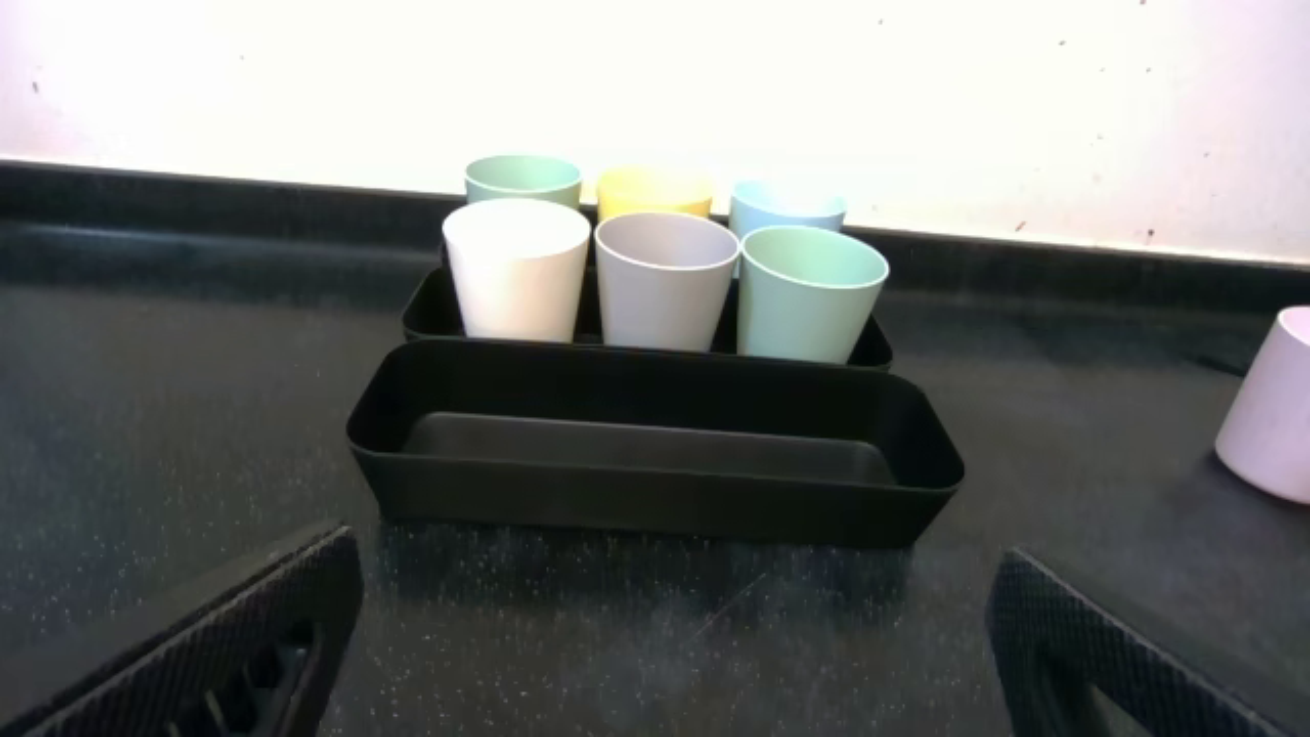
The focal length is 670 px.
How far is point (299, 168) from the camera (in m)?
0.483
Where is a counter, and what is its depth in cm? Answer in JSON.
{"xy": [166, 389], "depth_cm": 35.1}
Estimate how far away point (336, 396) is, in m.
0.358
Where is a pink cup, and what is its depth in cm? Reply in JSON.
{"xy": [1276, 406], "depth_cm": 33.5}
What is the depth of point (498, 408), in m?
0.345
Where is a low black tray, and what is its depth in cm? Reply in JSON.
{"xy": [645, 504], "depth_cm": 27.4}
